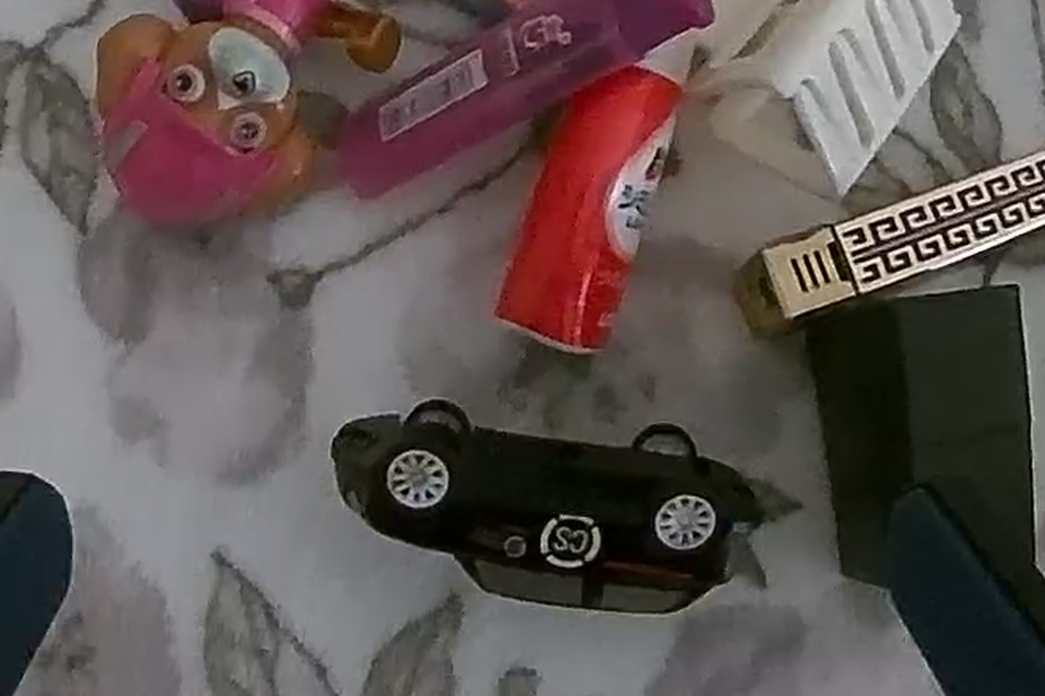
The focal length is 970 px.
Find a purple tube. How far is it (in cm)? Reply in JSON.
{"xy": [527, 79], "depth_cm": 17.0}
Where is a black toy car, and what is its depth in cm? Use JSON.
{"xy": [550, 519], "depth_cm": 15.0}
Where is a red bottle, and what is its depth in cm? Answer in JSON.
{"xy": [590, 212], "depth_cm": 16.9}
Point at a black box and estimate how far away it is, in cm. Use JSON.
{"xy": [927, 424], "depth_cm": 14.2}
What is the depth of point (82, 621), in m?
0.171
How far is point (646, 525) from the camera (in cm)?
14.8
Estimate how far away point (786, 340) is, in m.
0.187
